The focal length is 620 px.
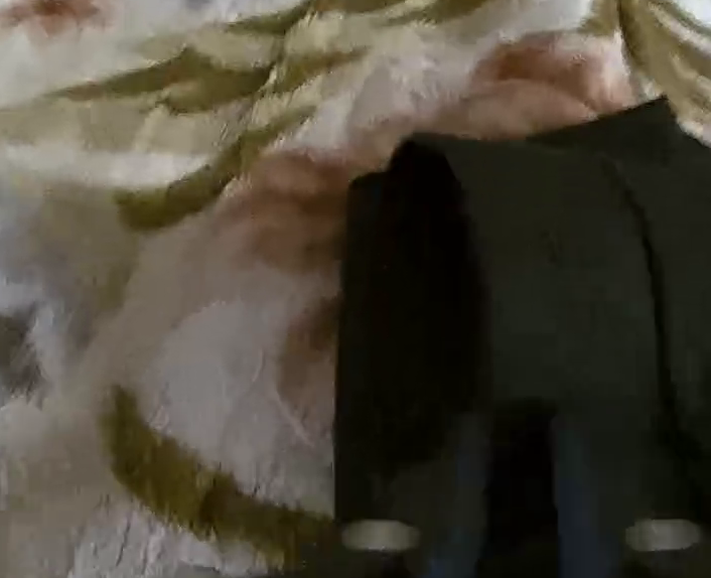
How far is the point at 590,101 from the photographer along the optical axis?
0.224m

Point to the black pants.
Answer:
(627, 326)

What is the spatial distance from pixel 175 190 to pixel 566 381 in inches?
5.74

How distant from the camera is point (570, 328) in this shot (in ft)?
0.444

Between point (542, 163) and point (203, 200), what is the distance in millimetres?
115

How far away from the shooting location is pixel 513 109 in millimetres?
223

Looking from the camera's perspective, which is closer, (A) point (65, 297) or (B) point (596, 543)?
(B) point (596, 543)

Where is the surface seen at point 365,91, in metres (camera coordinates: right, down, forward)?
(0.002, -0.079, 0.241)

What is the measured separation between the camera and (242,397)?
166 mm

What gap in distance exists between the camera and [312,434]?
159 mm

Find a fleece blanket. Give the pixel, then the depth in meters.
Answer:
(23, 286), 0.176 meters

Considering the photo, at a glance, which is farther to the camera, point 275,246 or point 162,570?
point 275,246

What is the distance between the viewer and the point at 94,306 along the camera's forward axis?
17.8 centimetres

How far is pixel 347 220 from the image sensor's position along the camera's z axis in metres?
0.191

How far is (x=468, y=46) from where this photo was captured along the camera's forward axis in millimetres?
257

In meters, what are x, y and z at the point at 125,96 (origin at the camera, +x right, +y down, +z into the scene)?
(-0.096, -0.074, 0.230)

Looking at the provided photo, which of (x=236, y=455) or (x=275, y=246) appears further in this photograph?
(x=275, y=246)

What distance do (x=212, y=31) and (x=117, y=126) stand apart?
70mm
